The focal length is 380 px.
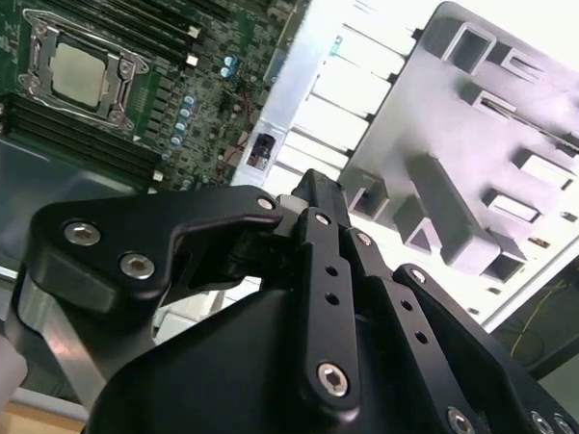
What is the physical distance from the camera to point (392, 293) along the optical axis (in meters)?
0.098

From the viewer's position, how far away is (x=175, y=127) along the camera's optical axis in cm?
34.7

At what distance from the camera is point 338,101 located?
346 millimetres

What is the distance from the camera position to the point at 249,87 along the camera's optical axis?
323mm

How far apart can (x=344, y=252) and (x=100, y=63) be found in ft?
0.958

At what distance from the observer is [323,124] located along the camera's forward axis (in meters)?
0.359

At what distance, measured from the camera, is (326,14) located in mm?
159

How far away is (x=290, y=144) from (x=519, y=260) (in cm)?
25.6

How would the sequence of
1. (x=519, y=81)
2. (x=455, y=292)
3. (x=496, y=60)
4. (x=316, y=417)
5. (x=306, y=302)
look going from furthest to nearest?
(x=455, y=292)
(x=519, y=81)
(x=496, y=60)
(x=306, y=302)
(x=316, y=417)

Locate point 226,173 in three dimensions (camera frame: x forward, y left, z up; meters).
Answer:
(0.371, 0.061, 0.042)

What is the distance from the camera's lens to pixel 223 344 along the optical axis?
0.233 ft

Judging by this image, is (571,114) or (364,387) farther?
(571,114)

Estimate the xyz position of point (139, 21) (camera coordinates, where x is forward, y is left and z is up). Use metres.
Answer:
(0.299, 0.119, 0.155)

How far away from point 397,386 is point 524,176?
1.202ft

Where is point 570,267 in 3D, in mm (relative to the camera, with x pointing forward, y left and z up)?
(1423, -1064, -190)

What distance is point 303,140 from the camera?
0.368 meters

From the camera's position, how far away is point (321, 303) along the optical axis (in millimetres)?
82

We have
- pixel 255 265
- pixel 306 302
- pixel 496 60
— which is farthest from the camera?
pixel 496 60

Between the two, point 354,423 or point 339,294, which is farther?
point 339,294

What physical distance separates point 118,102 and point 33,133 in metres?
0.095

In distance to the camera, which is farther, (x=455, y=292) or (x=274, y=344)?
(x=455, y=292)

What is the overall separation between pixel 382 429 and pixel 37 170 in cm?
38.2

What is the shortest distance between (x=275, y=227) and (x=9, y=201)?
11.50 inches
